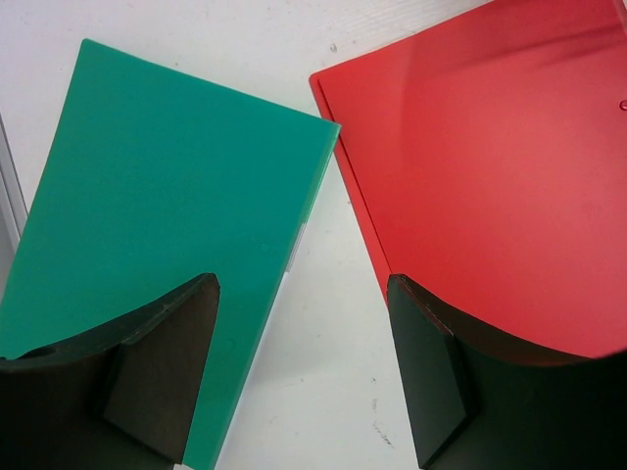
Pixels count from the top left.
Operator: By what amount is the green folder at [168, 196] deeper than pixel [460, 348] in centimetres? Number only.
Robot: 24.5
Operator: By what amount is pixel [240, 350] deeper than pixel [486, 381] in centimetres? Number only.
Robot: 25.3
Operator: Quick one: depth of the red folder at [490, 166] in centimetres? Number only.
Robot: 30.6
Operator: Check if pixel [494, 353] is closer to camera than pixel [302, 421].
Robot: Yes
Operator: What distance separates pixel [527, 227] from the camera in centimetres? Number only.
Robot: 30.4
